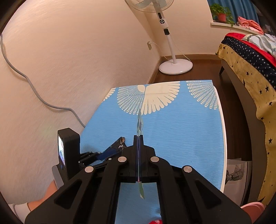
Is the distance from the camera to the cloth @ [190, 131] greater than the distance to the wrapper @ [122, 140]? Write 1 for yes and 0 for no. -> 0
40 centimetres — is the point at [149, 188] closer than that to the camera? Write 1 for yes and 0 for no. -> 1
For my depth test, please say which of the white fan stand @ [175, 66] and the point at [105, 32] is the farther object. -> My answer is the white fan stand @ [175, 66].
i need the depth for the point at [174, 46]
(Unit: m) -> The depth is 1.046 metres.
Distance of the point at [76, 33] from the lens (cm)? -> Somewhere near 28.8 centimetres.
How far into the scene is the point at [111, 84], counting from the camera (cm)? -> 51.8 centimetres, roughly.
